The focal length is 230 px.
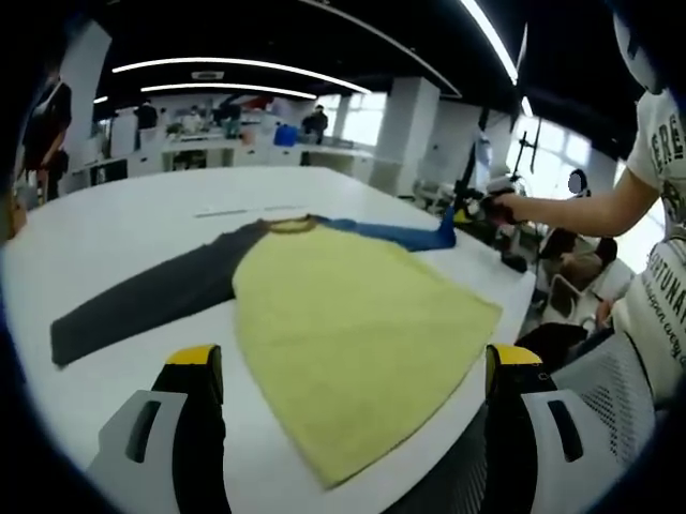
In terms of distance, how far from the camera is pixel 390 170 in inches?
144.85

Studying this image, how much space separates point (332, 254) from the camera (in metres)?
0.401

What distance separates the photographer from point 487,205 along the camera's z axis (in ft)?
1.470

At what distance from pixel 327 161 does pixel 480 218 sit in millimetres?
2992

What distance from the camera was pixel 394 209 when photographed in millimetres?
747

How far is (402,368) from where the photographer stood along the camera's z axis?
0.700 feet

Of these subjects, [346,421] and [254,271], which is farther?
[254,271]

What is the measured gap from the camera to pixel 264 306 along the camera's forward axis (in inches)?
10.02

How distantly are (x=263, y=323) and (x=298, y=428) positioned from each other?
125 millimetres

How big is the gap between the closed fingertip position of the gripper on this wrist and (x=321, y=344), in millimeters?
116

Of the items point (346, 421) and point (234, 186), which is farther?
point (234, 186)

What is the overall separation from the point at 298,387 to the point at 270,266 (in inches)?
7.86

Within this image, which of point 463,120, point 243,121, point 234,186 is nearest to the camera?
point 234,186

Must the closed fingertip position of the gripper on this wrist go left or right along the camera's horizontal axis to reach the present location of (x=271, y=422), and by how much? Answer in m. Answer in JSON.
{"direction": "left", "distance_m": 0.063}

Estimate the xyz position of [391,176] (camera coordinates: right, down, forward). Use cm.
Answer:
(67.4, -131.1, 371.4)

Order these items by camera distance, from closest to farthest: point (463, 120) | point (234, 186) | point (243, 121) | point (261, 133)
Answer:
point (234, 186) < point (261, 133) < point (463, 120) < point (243, 121)

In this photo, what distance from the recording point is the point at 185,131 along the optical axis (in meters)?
3.651

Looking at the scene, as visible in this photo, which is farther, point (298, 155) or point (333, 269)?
point (298, 155)

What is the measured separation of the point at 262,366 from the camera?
0.185m

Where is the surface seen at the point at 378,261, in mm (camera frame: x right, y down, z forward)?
(48, 17, 413)

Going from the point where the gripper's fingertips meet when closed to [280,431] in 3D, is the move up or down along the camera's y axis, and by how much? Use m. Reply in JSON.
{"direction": "down", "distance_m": 0.092}

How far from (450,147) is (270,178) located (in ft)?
13.823

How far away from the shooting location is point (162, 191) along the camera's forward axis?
53.0 centimetres

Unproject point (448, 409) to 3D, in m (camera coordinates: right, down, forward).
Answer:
(0.095, 0.156, 0.170)

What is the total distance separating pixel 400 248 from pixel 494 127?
435.9 cm

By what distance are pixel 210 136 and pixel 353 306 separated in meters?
5.711

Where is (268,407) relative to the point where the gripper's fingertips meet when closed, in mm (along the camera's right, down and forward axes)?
(-69, 81, 26)
